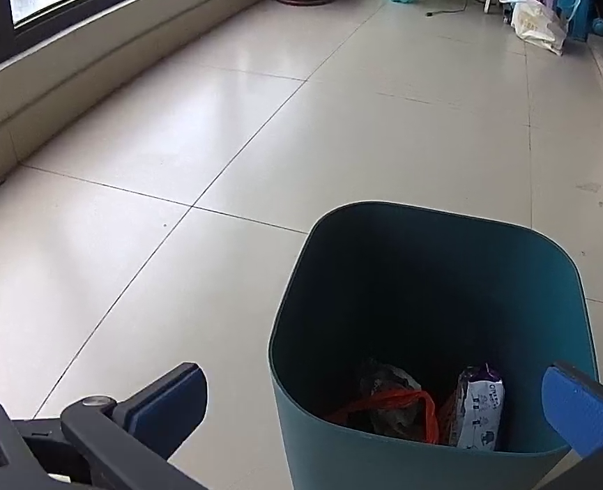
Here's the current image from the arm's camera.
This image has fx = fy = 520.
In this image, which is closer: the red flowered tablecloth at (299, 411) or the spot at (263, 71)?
not in frame
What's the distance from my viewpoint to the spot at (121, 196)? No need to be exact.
about 88 centimeters
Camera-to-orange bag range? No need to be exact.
about 46 centimeters
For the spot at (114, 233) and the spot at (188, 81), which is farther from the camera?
the spot at (188, 81)
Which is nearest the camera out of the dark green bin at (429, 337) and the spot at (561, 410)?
the spot at (561, 410)
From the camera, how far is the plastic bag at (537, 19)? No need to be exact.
about 156 centimeters
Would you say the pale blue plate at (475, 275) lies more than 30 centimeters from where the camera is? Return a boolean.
not in view
